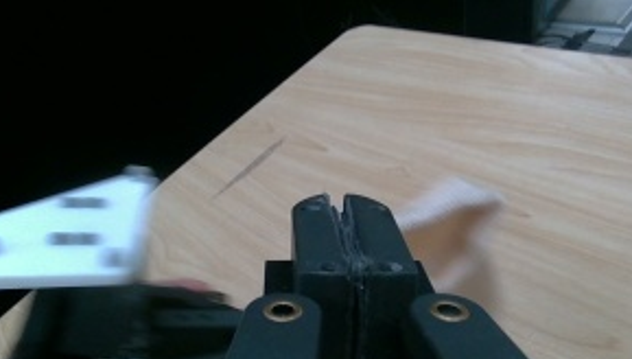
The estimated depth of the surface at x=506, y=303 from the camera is 27.1cm.
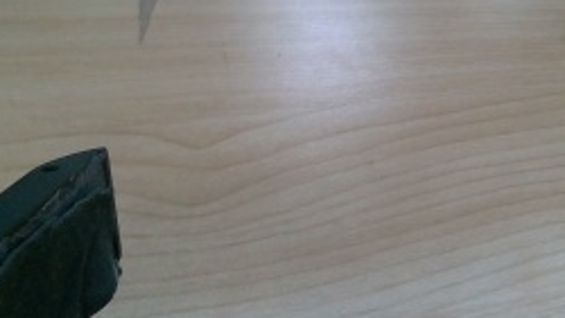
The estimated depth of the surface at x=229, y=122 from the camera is 17.8cm.
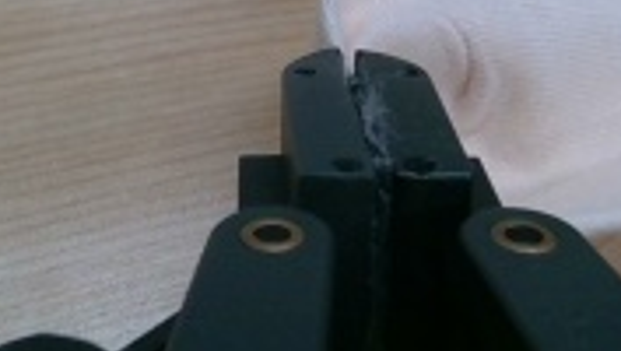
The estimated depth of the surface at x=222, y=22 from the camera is 14.7cm.
